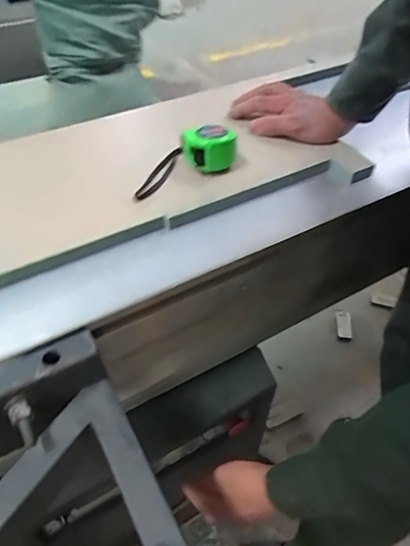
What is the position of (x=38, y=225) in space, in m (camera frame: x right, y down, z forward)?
(-0.252, -0.071, 0.621)

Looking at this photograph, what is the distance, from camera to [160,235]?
0.48 m

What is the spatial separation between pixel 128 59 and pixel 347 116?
6.927 feet

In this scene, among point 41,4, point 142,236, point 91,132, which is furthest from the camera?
point 41,4

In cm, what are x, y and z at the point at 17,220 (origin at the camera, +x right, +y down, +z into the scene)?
(-27.5, -7.6, 60.1)

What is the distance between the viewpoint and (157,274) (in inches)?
19.11

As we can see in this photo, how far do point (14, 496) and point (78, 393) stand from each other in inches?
3.83

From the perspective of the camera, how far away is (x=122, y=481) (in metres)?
0.33

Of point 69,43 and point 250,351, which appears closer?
point 250,351

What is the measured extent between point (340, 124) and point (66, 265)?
408 mm

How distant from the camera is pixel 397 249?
685 millimetres

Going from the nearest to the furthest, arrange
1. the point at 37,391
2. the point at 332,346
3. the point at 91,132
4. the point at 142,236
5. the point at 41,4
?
the point at 37,391, the point at 142,236, the point at 91,132, the point at 332,346, the point at 41,4

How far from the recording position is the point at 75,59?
2.01 m

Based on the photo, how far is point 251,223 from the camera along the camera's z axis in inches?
20.89

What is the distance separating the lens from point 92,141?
0.62 meters

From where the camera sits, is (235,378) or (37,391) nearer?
(37,391)

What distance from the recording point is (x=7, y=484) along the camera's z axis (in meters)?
0.33

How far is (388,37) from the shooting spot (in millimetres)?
494

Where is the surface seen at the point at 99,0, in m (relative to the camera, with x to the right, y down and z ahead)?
(-0.526, -1.358, 2.091)

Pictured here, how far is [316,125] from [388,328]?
468 millimetres

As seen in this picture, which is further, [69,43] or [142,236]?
[69,43]

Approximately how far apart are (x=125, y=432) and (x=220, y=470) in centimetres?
19.5

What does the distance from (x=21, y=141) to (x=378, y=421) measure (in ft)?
1.85
